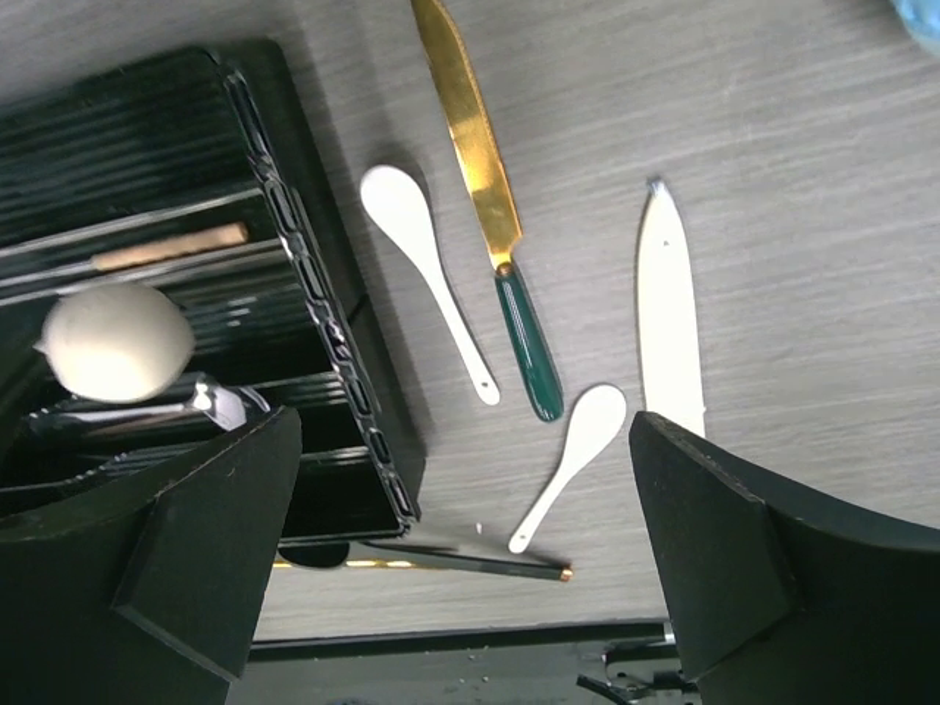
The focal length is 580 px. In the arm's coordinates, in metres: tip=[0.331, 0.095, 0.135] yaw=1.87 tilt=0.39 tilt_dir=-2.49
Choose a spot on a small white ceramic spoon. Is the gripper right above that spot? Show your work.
Small white ceramic spoon: pixel (598, 414)
Where the gripper would land: (503, 265)
Offset right in the picture ≈ 0.050 m
Offset up in the picture ≈ -0.078 m
Picture right, in the arm's axes = (cos(yaw), sin(yaw)) = (cos(1.87), sin(1.87)) = (-0.295, 0.956)
Picture up, in the arm's axes = (-sin(yaw), cos(yaw)) = (-0.956, -0.295)
Move = offset right · picture right + offset up · picture up = 0.050 · (-0.295, 0.956) + (-0.078) · (-0.956, -0.295) = (0.060, 0.071) m
Target = tip + move = (0.331, 0.095) + (0.060, 0.071) = (0.391, 0.166) m
Distance to move = √(0.060² + 0.071²) = 0.093 m
Lined up (within 0.02 m)? 0.093 ≥ 0.02, so no
